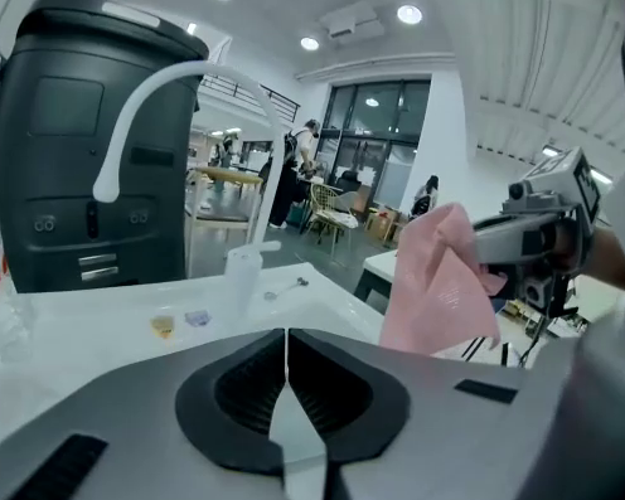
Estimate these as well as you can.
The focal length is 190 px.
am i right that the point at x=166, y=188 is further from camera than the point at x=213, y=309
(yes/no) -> Yes
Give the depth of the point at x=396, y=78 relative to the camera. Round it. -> 171 inches
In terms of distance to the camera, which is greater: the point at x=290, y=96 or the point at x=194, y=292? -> The point at x=290, y=96
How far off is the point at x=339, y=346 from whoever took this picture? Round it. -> 3 inches
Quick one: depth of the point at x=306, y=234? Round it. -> 112 inches
